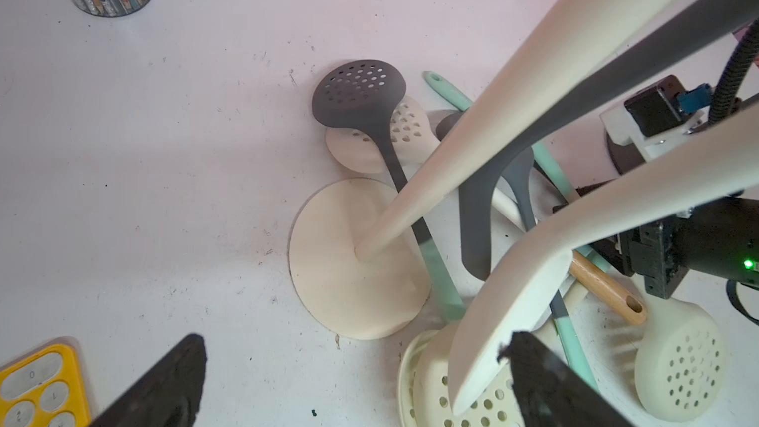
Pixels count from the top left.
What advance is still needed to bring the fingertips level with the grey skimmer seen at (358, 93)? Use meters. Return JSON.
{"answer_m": 0.270}

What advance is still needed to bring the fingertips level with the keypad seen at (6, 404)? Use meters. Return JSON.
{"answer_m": 0.068}

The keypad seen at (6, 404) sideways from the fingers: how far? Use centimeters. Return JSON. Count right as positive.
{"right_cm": -23.2}

